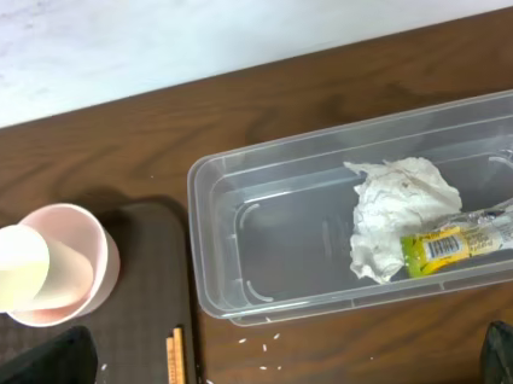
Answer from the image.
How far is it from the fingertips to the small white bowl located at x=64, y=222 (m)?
0.378 metres
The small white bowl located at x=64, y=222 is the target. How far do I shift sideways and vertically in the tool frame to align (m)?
left by 0.223 metres, then down by 0.102 metres
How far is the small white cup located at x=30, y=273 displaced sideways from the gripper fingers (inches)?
left by 8.6 inches
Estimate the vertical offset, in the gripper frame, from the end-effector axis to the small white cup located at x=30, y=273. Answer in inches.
down by 4.5 inches
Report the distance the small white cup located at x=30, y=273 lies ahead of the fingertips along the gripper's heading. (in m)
0.213 metres
